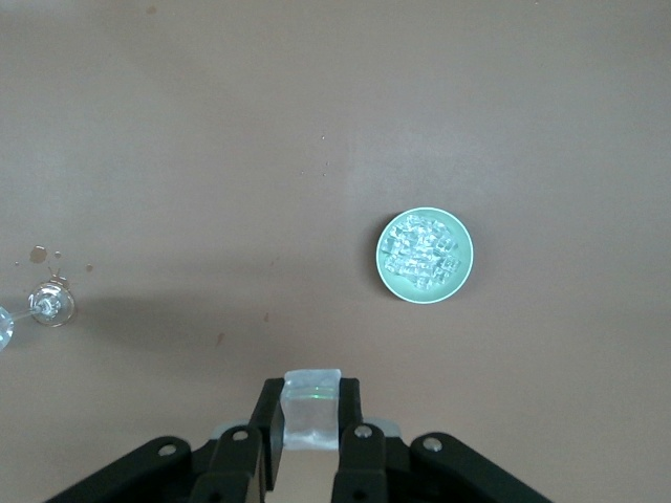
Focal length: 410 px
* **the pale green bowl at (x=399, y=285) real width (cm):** 13.4
